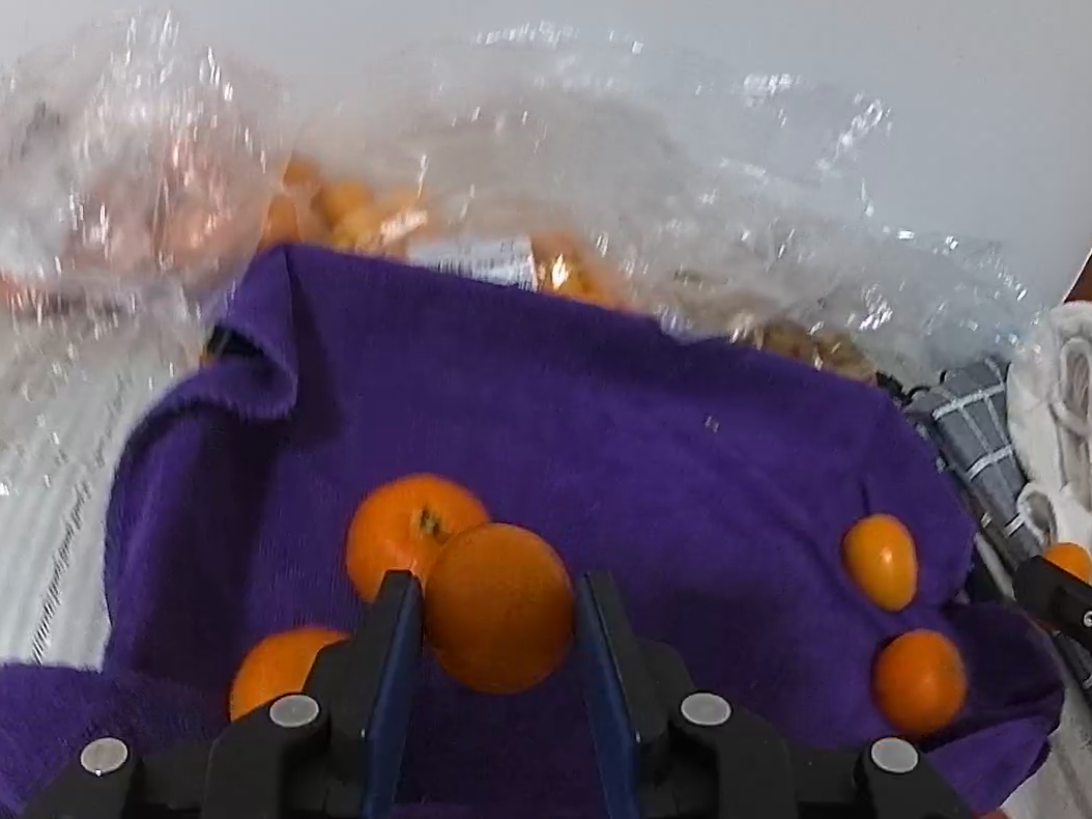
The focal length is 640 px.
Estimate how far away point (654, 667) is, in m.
0.088
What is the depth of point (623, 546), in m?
0.217
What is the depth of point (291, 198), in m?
0.257
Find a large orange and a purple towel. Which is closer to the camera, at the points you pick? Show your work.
Large orange: pixel (405, 520), depth ≈ 15.8 cm
Purple towel: pixel (711, 474), depth ≈ 26.1 cm
Depths: 15.8 < 26.1
Closer to the camera: large orange
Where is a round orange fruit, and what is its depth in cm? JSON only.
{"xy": [918, 684], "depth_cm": 17.6}
